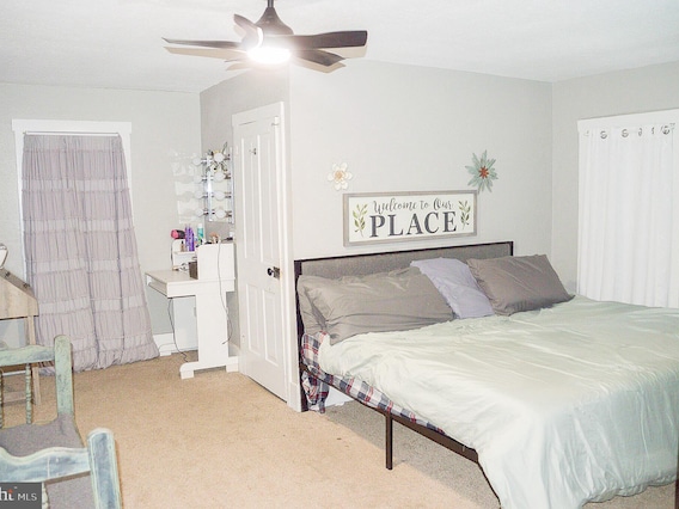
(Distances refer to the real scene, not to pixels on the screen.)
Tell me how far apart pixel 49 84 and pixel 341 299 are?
10.1ft

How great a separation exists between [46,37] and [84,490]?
2.41 metres

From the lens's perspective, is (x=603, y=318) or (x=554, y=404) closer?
(x=554, y=404)

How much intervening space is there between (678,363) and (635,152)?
2192 mm

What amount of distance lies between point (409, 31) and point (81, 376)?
360 centimetres

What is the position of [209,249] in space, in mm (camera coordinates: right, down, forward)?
(-1000, -42, 4688)

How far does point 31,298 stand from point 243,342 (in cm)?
154

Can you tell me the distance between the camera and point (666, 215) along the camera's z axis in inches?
172

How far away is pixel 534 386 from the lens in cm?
252

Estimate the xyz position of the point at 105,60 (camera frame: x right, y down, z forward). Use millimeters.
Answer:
(-1529, -1271, 3977)

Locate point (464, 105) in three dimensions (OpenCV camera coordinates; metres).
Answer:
(0.94, -1.13, 4.59)

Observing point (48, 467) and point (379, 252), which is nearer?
point (48, 467)

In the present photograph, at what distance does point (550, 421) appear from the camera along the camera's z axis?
7.61ft

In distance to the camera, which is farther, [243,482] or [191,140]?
[191,140]

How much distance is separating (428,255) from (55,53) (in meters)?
2.79

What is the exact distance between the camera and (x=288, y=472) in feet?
10.4

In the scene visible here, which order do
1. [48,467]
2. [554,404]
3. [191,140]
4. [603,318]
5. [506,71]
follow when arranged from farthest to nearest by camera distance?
[191,140] → [506,71] → [603,318] → [554,404] → [48,467]

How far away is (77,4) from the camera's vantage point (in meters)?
2.76

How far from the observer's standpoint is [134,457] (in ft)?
11.2

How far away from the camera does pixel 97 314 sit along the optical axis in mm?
5082

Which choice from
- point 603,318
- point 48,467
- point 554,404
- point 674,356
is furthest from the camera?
point 603,318

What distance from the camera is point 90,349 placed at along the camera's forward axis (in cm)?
502

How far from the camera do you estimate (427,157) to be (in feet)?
14.5
